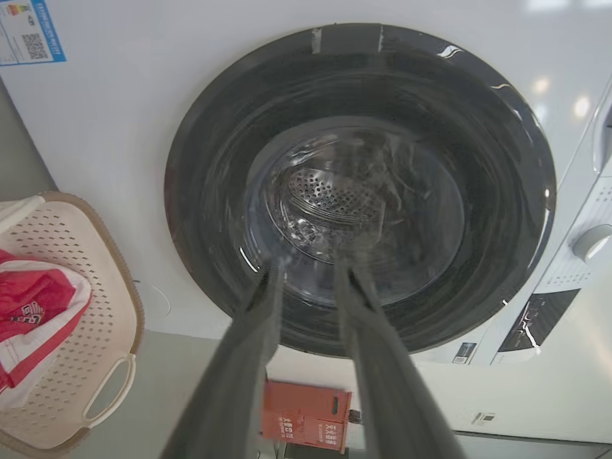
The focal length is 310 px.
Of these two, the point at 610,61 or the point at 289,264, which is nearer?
the point at 610,61

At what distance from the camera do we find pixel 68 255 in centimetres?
46.1

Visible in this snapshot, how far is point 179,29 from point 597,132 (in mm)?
487

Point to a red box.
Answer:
(304, 414)

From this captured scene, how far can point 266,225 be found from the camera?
50.9 centimetres

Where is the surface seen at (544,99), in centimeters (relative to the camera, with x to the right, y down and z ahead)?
(26.1, -14.2, 33.3)

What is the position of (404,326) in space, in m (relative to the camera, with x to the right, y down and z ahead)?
(0.165, 0.162, 0.513)

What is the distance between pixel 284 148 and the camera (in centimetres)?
42.7

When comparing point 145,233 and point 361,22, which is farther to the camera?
point 145,233

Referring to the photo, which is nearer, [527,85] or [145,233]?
[527,85]

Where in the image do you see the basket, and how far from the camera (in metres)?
[96, 306], 0.510 metres

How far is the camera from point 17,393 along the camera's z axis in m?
0.41

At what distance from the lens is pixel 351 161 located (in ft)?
1.43

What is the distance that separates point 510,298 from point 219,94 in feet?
1.60

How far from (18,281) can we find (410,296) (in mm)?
545

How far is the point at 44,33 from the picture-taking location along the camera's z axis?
37.8 cm

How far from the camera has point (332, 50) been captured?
32.7 cm

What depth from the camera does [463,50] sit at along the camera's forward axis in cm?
31.3
